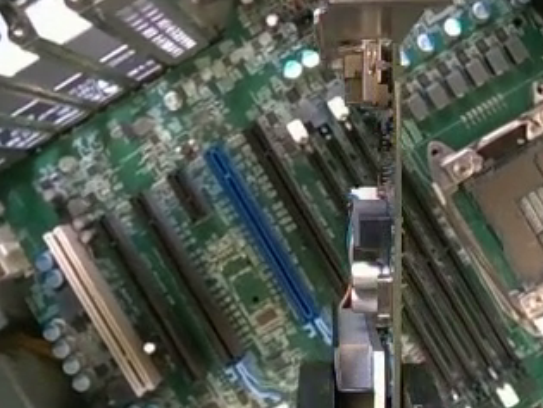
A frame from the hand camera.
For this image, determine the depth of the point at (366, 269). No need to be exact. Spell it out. Six inches.
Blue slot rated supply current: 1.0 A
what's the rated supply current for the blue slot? The blue slot's rated supply current is 1.0 A.
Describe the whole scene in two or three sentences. A green motherboard fills most of the view, with white, black and blue slots running diagonally across it. A metal-framed processor socket sits at the right edge, and a vertical board with metal connectors, seen edge-on, stands in front. Part of a metal case with rectangular openings shows at the top left.
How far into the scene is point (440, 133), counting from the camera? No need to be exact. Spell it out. Twelve inches.
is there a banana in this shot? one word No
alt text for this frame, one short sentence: Close-up of a green computer motherboard with a row of expansion slots, seen from above.
